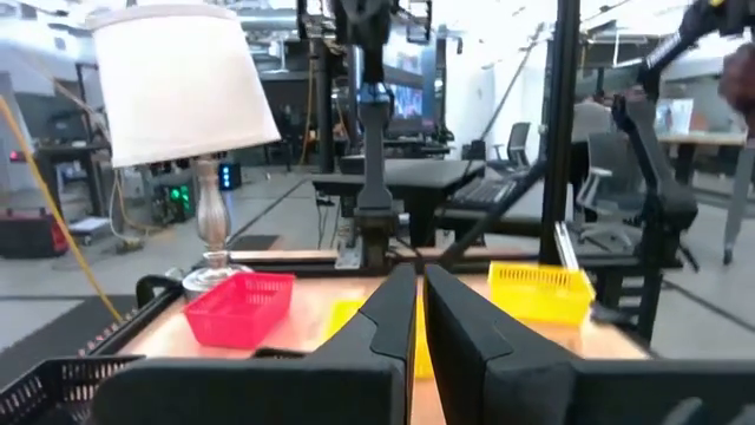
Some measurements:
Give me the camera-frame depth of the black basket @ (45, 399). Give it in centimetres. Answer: 40.6
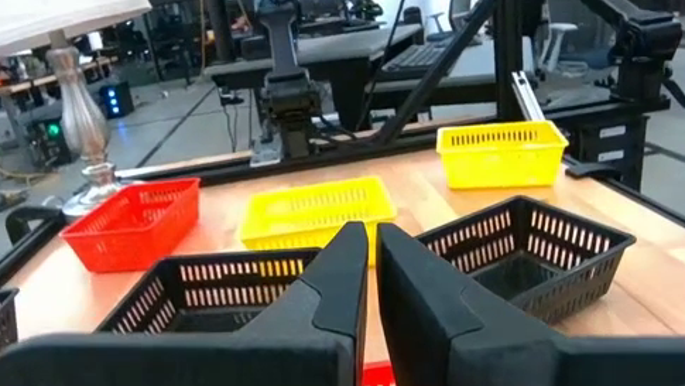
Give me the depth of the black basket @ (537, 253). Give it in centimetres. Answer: 41.3
